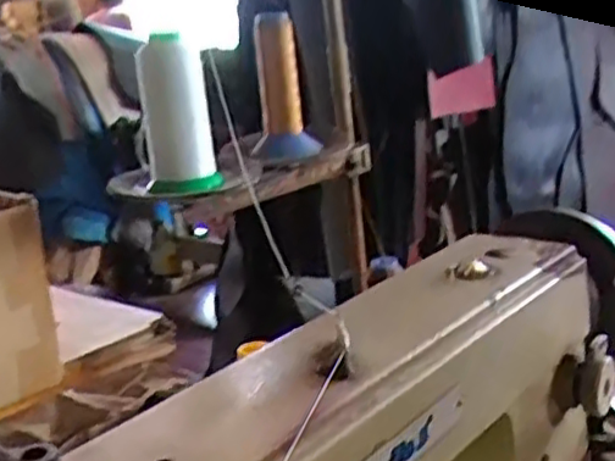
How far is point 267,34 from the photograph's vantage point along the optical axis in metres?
0.732

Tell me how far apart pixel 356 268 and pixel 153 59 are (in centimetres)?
38.4

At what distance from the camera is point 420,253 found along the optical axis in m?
1.093

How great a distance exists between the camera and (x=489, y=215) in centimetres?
111.1

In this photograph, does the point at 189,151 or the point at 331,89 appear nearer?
the point at 189,151

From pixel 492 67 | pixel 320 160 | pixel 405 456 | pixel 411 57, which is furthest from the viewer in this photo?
pixel 492 67

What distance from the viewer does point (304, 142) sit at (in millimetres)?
754

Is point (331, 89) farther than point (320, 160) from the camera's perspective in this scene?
Yes

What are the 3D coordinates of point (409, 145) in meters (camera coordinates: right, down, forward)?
(0.135, -0.113, 1.022)

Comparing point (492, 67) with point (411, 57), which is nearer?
point (411, 57)

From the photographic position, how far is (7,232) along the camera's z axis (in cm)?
80.4

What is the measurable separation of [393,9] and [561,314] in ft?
1.909

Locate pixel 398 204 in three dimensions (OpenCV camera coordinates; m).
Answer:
(0.128, -0.037, 1.080)

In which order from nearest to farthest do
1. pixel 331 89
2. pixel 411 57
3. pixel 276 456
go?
1. pixel 276 456
2. pixel 331 89
3. pixel 411 57

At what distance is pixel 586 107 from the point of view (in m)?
1.113

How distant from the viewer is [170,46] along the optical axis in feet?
2.025

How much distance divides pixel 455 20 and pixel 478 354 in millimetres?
600

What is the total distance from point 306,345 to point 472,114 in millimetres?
767

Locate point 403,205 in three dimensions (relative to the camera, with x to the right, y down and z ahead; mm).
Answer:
(134, -35, 1078)

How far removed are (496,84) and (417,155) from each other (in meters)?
0.187

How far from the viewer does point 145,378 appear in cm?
209.7

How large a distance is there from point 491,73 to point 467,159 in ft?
0.429

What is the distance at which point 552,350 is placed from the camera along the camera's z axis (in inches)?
21.94
